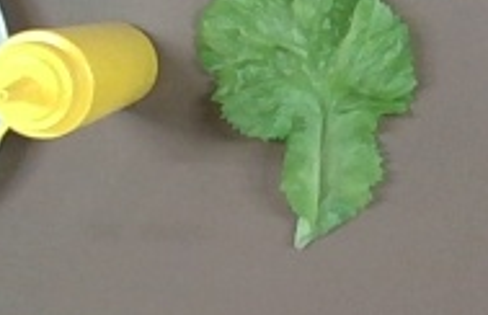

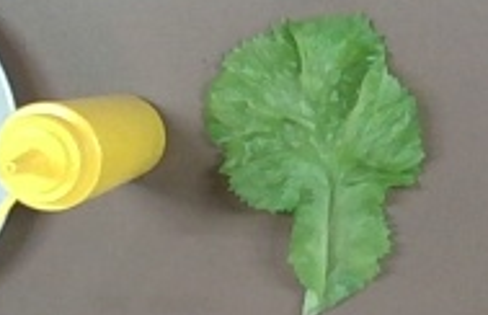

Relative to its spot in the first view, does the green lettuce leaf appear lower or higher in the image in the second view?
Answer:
Lower.
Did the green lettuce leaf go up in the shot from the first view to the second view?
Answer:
No.
